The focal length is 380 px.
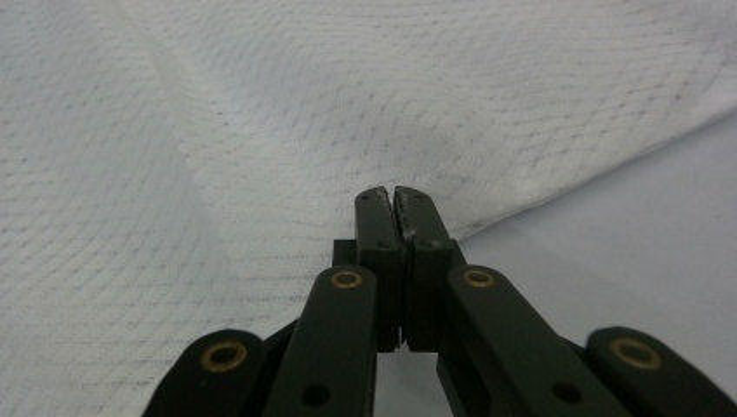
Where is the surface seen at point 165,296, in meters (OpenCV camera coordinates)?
(-0.070, 0.031, 0.131)

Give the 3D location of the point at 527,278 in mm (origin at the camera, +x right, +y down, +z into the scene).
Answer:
(51, 22, 119)

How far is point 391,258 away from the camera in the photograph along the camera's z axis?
7.6 centimetres

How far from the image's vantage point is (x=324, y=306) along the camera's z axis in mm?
63

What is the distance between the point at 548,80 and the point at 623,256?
0.07m

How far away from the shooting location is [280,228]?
0.14 meters

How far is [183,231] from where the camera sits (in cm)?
14.0

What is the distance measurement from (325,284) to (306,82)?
111mm

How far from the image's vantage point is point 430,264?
0.07 metres

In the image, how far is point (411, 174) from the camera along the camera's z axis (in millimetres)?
138

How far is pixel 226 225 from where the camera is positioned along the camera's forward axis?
0.455 ft

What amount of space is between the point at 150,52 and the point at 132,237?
9.8cm

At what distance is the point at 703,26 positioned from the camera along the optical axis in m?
0.14

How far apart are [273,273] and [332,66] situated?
88 mm

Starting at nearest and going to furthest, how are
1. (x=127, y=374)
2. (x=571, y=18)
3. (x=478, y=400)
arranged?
(x=478, y=400) → (x=127, y=374) → (x=571, y=18)

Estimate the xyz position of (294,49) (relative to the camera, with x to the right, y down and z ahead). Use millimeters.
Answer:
(-32, -70, 166)

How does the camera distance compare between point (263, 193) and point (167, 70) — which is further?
point (167, 70)

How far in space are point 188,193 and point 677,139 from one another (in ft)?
0.59

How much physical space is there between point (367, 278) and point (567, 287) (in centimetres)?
7.8

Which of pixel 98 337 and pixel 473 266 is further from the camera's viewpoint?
pixel 98 337

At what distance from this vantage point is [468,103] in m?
0.15

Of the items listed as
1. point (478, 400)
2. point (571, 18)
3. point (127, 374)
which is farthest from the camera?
point (571, 18)

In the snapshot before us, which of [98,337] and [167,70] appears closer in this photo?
[98,337]
